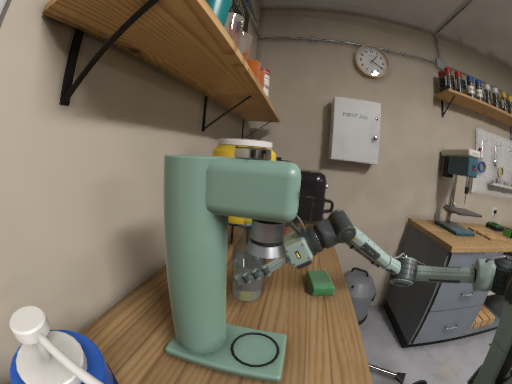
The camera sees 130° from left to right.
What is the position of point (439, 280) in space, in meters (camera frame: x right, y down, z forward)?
(0.540, 0.260, 0.472)

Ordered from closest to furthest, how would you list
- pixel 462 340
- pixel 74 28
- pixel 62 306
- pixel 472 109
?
pixel 74 28 → pixel 62 306 → pixel 462 340 → pixel 472 109

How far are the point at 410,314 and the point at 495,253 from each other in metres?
0.780

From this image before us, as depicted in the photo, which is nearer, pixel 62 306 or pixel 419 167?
pixel 62 306

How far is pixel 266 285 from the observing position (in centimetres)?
65.0

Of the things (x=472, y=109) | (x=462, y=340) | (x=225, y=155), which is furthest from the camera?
(x=472, y=109)

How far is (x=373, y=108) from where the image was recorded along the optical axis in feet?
4.592

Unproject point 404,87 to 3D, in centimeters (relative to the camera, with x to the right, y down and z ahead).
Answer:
(122.3, -86.1, 143.8)

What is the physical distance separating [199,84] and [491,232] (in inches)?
89.49

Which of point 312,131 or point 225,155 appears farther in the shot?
point 312,131

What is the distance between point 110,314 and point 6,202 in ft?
1.173

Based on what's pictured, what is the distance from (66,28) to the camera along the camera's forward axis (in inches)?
9.02

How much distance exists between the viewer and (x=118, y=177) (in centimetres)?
47.4

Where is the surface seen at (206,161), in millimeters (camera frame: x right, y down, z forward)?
(-65, -40, 288)

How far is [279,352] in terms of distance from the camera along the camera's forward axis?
0.363m

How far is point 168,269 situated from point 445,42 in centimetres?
261.9

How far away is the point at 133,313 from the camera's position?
44.0 centimetres

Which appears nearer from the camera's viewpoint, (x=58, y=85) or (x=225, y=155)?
(x=58, y=85)

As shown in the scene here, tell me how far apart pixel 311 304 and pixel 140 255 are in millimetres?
505

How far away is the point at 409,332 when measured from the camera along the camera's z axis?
45.40 inches

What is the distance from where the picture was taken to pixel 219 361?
33.1cm

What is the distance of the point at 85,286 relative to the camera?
0.368 metres

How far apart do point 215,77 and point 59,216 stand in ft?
1.914
